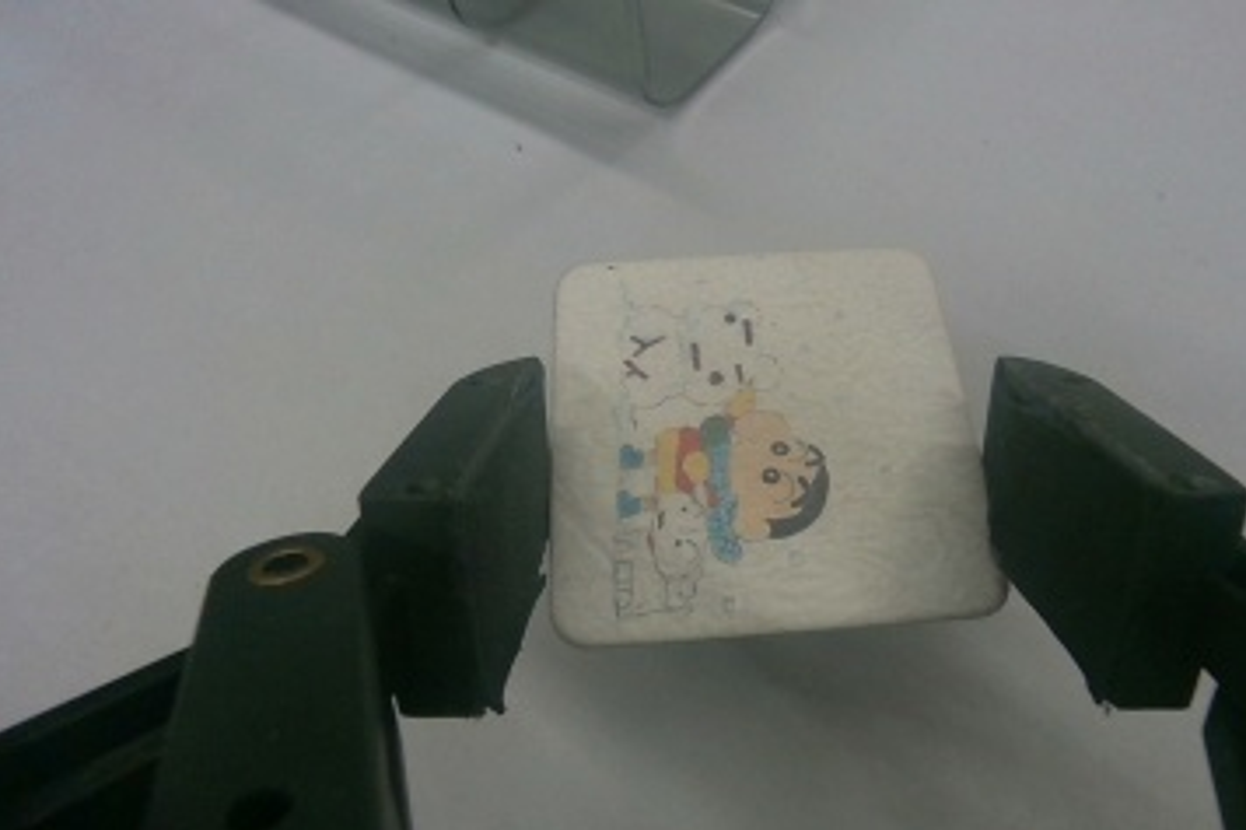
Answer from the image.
> open gripper how much for the white square coaster? A rough figure will do.
about 50 millimeters
> What distance separates the white square coaster from the camera? A rough figure will do.
about 89 millimeters
